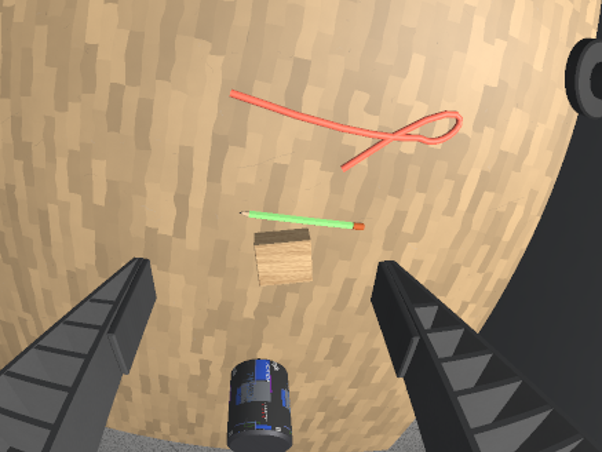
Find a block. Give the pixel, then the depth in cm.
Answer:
[283,257], 33.2 cm

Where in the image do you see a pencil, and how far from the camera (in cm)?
(303,219), 33.6 cm

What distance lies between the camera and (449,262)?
0.391 metres

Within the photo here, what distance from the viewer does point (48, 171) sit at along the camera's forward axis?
0.952ft

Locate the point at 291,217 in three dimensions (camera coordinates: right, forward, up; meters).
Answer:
(-0.009, 0.334, 0.008)

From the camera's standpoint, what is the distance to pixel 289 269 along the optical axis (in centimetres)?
34.0

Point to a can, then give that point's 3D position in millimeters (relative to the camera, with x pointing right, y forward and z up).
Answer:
(259, 409), at (-41, 364, -204)

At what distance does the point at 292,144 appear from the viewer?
30.5 centimetres

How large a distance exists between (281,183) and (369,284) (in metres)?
0.155

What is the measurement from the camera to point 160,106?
0.276m

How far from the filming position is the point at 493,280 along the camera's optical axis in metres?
0.417

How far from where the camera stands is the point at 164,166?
0.992ft

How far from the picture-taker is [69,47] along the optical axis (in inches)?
9.37

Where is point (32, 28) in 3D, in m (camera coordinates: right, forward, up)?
(-0.237, 0.222, 0.170)

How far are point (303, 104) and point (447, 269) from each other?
24.9 centimetres

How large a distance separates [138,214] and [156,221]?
0.019 metres

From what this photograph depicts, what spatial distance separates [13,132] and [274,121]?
261 millimetres
